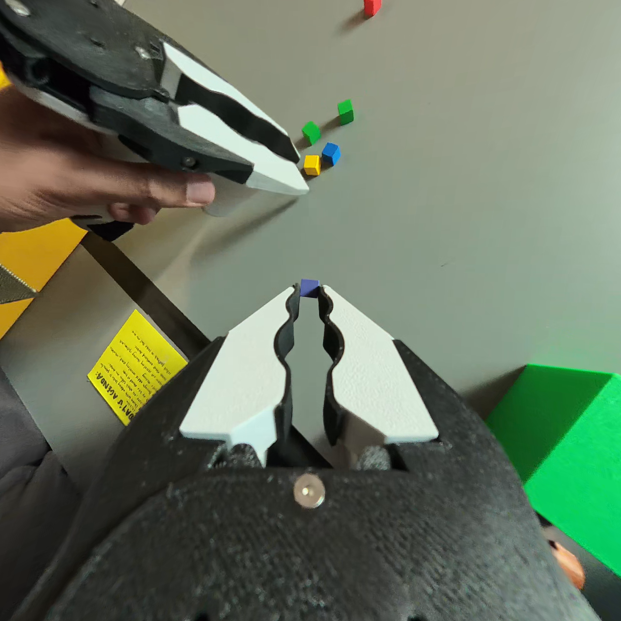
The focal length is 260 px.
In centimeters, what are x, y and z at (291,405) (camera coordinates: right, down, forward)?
(-1.3, 6.8, 18.7)

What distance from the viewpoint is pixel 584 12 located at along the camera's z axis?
17.4 cm

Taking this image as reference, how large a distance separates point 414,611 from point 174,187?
0.177 m

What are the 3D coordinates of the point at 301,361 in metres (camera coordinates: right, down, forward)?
(-0.007, 0.038, 0.193)

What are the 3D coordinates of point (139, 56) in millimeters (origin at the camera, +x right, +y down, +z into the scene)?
(-77, -115, 118)

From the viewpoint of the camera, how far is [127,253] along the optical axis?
25.0cm

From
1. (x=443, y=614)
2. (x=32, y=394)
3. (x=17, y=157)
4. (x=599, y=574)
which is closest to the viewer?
(x=443, y=614)

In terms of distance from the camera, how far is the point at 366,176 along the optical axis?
19.9 centimetres

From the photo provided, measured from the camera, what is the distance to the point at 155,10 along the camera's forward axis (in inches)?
11.17

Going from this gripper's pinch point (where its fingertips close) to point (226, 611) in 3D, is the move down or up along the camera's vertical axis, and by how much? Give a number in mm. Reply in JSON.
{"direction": "down", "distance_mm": 57}

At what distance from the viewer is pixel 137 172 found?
133mm

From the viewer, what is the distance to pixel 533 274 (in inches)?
6.41

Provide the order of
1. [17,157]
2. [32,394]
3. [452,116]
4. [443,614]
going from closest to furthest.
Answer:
1. [443,614]
2. [17,157]
3. [452,116]
4. [32,394]

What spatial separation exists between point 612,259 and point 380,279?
0.434 feet

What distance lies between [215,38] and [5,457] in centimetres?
42.3

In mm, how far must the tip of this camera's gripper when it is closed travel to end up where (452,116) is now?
166

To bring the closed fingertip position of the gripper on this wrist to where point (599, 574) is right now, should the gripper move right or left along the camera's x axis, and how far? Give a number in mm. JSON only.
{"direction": "right", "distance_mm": 151}

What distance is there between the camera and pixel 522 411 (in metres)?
0.133

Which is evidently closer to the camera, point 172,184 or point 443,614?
point 443,614

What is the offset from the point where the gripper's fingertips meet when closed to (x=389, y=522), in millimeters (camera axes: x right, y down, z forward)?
(14, 52, -107)

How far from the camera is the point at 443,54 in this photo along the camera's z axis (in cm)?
19.6

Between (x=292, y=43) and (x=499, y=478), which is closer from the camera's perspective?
(x=499, y=478)

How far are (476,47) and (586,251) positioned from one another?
6.54 inches

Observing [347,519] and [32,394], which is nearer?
[347,519]

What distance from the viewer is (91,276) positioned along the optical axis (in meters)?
0.257

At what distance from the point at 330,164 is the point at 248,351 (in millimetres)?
182

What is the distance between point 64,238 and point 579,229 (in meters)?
0.412
